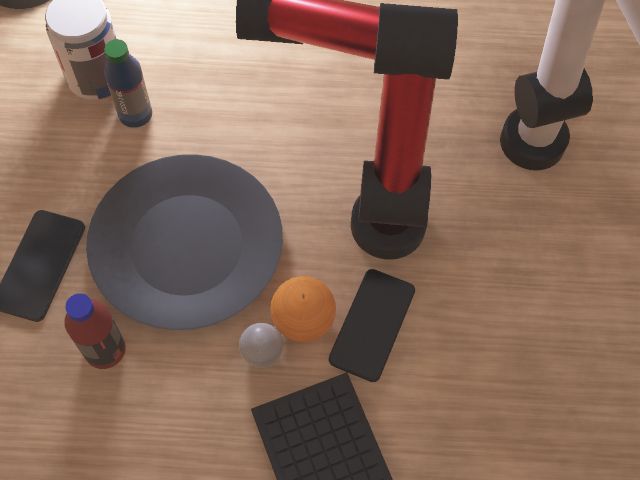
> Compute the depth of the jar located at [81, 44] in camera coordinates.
About 1.21 m.
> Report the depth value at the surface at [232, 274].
About 1.20 m.
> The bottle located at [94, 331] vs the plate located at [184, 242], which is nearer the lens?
The bottle.
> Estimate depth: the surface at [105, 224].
About 1.21 m.
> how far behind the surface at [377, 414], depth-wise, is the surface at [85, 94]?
About 0.18 m.
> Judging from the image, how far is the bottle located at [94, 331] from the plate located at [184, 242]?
About 0.22 m.
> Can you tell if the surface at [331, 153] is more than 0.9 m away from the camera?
Yes.
